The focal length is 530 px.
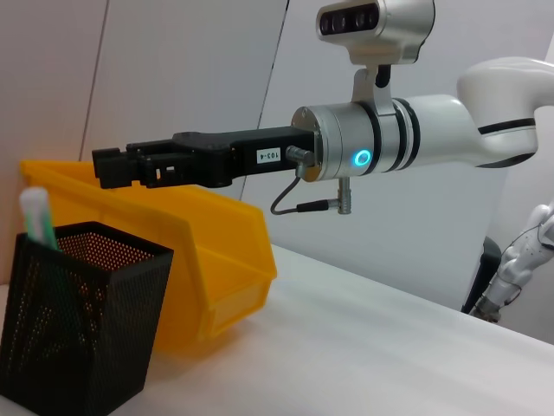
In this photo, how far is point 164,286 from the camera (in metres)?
0.373

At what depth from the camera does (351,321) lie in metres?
0.638

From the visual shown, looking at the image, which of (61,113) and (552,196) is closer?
(61,113)

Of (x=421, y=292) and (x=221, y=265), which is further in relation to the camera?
(x=421, y=292)

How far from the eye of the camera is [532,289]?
2317mm

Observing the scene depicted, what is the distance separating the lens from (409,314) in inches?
28.40

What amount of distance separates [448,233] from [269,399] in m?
0.517

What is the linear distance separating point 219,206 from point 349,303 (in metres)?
0.252

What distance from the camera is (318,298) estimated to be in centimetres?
69.0

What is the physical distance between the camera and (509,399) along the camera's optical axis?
53.8 centimetres

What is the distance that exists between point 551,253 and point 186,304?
168.3cm

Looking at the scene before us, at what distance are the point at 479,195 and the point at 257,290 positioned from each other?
1.530 ft

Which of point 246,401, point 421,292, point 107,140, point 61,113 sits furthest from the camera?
point 421,292

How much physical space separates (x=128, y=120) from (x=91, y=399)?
0.352 m

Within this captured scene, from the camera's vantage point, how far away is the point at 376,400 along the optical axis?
1.537 feet

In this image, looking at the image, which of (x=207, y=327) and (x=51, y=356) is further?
(x=207, y=327)

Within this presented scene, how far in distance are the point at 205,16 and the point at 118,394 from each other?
483 mm

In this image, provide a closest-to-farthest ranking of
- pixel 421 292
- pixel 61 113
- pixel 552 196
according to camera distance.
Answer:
1. pixel 61 113
2. pixel 421 292
3. pixel 552 196

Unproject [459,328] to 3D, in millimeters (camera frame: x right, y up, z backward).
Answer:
(252, -159, -713)

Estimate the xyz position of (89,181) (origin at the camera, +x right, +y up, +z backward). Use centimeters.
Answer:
(-19.1, 3.0, -55.8)

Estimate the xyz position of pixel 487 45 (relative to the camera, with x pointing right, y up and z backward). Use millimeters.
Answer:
(322, 245, -793)

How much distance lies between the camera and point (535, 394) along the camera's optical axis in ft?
1.856

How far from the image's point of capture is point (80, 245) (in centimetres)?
38.6
